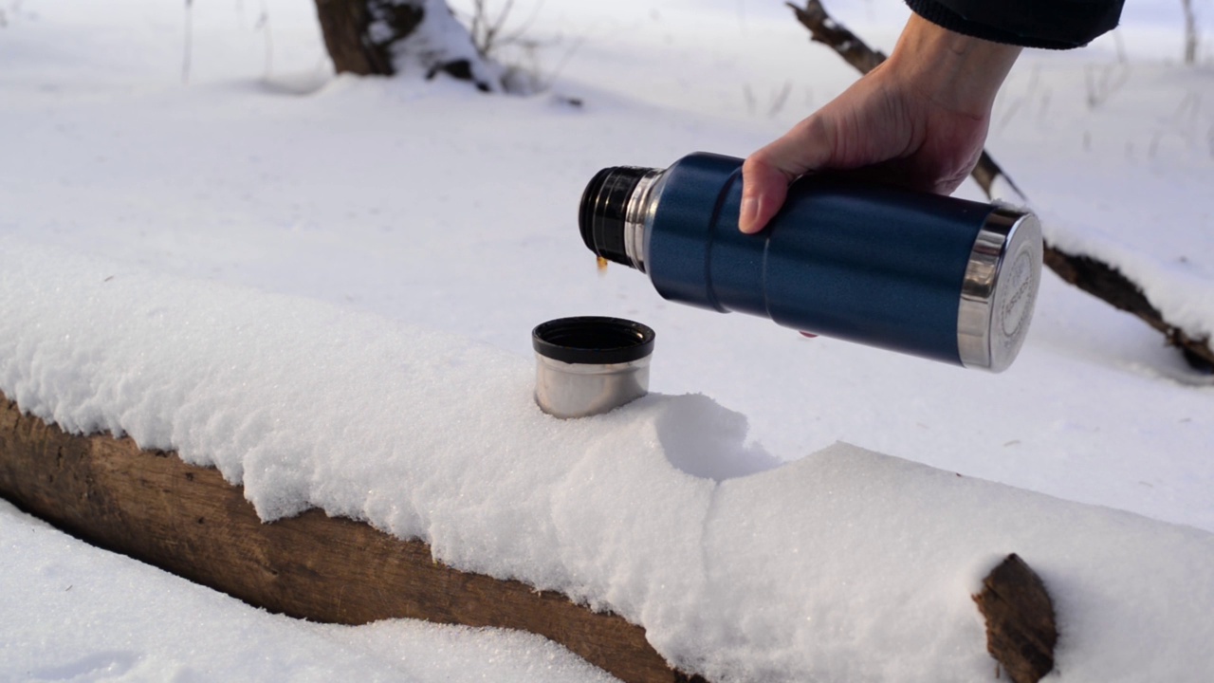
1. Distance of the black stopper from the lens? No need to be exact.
81 cm
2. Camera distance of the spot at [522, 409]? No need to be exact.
83 cm
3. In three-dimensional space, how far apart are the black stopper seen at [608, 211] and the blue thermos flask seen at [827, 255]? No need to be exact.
13 cm
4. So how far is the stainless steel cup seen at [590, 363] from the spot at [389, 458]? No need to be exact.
12 cm
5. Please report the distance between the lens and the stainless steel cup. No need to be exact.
80 cm
